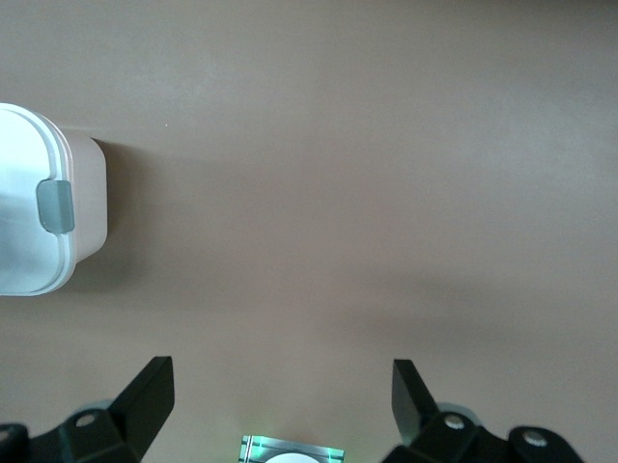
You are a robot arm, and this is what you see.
Query: gripper has to go right for the lid seen at column 37, row 222? (Y/N)
Result: N
Query: Is the lid seen at column 37, row 222 still farther away than 64 centimetres along the line the tool tip is pointing? (Y/N)
Result: N
